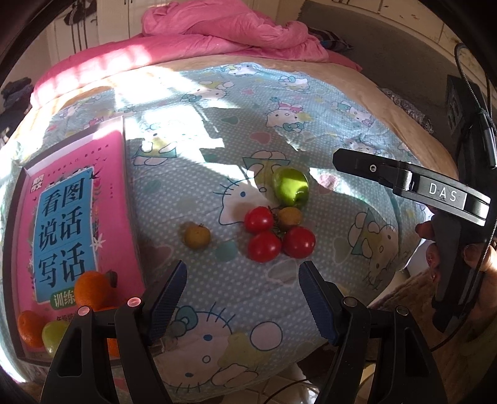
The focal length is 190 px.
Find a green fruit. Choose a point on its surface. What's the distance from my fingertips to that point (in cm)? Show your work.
Where the fingertips would meet: at (244, 262), depth ≈ 13.1 cm
Green fruit: at (290, 185), depth ≈ 19.5 cm
Forward = object depth − fingertip depth = 19.5 − 13.1 = 6.4 cm
Right of the fingertips ≈ 4.8 cm
Down from the fingertips ≈ -6.3 cm
Distance = √(forward² + right² + down²) = √(6.4² + 4.8² + (-6.3)²) = 10.2 cm
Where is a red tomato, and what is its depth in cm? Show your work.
Pixel: (264, 246)
Edges: (248, 255), (279, 239)
Size in the image = √((279 − 248)² + (255 − 239)²) = 35 px
True size ≈ 3.2 cm
Distance = focal length × true size / size in the image = 190 × 3.2 / 35 = 17.4 cm
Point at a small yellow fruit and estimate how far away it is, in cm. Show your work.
Pixel: (197, 236)
Edges: (184, 237), (210, 236)
Size in the image = √((210 − 184)² + (237 − 236)²) = 26 px
True size ≈ 2.4 cm
Distance = focal length × true size / size in the image = 190 × 2.4 / 26 = 17.5 cm
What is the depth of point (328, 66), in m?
0.735
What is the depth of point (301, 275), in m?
0.110
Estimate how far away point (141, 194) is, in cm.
19.4
